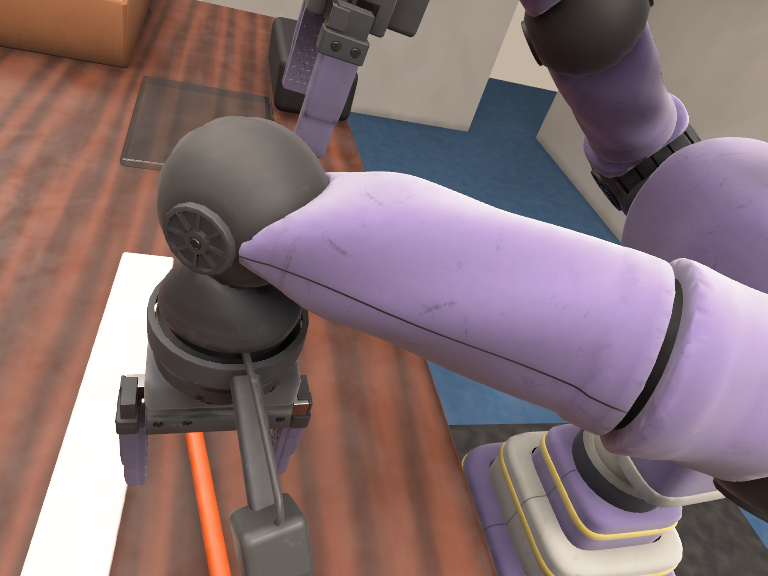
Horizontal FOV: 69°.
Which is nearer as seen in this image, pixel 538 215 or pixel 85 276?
pixel 85 276

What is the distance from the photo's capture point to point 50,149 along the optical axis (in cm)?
67.8

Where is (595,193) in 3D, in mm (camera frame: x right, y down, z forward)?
(1061, -474, 2783)

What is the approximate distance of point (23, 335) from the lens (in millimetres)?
473

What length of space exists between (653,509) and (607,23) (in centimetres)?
55.9

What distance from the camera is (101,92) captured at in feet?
2.667

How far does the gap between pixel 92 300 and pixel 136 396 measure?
11.79 inches

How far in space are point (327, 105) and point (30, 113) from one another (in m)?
0.643

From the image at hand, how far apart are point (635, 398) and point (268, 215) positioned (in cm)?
12.7

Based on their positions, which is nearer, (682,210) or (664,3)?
(682,210)

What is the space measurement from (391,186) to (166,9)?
3.849 feet

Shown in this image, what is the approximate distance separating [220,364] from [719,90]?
248.7 centimetres

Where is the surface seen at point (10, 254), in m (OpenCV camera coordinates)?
(-0.361, -0.032, 0.536)

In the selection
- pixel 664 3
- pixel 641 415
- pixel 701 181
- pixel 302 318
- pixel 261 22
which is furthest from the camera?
pixel 664 3

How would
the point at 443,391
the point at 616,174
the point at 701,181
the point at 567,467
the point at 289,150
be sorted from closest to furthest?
1. the point at 289,150
2. the point at 701,181
3. the point at 616,174
4. the point at 567,467
5. the point at 443,391

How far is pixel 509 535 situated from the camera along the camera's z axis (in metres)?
0.741

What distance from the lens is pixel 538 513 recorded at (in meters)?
0.696

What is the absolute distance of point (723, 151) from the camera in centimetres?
45.6

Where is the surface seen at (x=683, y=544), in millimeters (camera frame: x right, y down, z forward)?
(766, 656, 1420)

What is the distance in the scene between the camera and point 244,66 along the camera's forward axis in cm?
102.1

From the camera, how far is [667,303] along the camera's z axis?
6.36 inches

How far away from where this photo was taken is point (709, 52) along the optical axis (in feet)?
7.217

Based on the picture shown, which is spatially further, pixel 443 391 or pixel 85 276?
pixel 443 391
